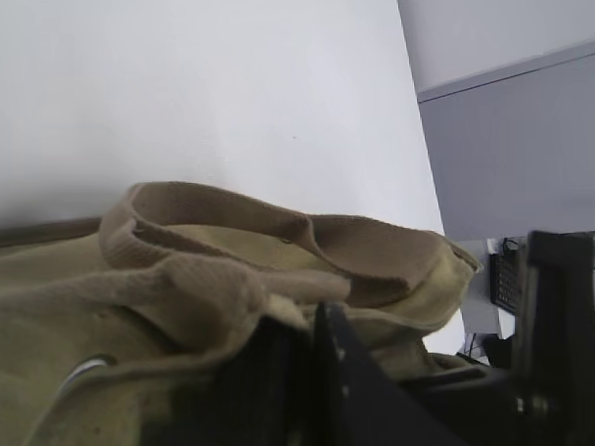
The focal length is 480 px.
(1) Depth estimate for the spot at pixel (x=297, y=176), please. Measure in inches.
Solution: 14.7 inches.
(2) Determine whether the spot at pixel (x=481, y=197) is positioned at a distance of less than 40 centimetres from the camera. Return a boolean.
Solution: False
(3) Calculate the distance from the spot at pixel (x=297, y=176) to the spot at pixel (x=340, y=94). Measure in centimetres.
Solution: 11.2 centimetres.
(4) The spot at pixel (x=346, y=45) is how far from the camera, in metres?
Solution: 0.454 metres.
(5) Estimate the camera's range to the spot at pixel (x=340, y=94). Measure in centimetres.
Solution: 43.9 centimetres.
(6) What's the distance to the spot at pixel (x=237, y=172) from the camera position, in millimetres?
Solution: 318 millimetres.
